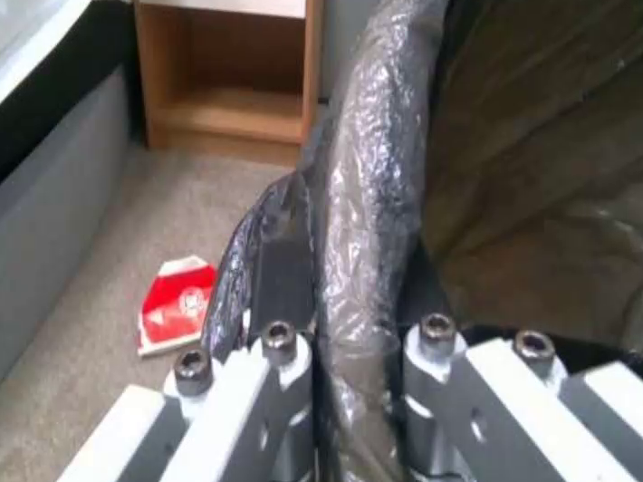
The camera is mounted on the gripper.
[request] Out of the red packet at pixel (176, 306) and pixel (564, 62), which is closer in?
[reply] pixel (564, 62)
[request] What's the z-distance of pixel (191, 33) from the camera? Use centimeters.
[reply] 121.8
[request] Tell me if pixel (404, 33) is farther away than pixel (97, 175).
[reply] Nope
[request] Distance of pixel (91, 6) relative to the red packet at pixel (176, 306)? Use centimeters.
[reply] 43.1
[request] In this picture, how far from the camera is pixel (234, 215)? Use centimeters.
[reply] 92.2
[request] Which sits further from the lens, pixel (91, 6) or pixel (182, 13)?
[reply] pixel (182, 13)
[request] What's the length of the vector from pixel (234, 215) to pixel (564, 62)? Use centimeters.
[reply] 77.6
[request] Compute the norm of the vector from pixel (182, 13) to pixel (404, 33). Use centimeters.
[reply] 115.4
